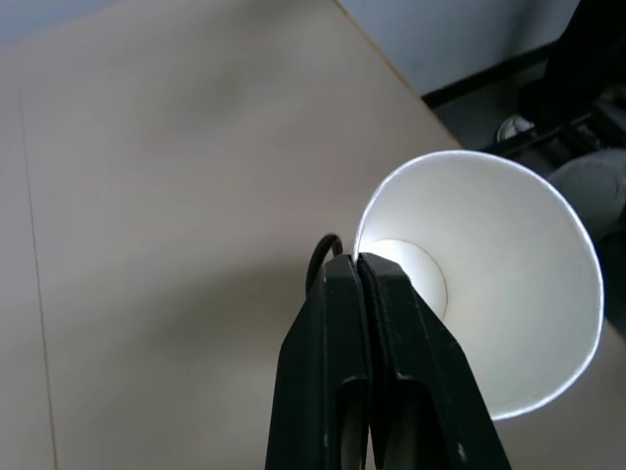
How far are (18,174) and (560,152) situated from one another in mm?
1142

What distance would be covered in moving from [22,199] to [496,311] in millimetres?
445

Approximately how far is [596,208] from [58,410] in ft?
1.755

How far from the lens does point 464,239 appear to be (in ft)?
0.468

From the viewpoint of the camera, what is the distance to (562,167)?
16.62 inches

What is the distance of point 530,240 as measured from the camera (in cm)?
11.5

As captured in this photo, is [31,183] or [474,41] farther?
[474,41]

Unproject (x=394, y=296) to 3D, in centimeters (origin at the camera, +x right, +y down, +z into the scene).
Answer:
(1.5, 1.1, 7.0)

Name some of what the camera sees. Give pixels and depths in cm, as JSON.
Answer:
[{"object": "held cup", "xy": [510, 284], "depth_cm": 12.7}]

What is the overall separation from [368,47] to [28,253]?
1.292 ft

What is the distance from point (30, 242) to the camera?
36.3cm

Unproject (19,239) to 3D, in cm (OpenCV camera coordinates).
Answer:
(-28.3, 0.5, 36.7)

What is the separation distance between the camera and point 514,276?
12.5 centimetres

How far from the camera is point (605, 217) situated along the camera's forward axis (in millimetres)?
403

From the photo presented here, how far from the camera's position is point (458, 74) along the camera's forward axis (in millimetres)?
1001

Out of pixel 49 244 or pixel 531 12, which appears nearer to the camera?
pixel 49 244

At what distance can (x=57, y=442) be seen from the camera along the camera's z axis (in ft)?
0.938

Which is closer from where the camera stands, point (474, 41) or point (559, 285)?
point (559, 285)
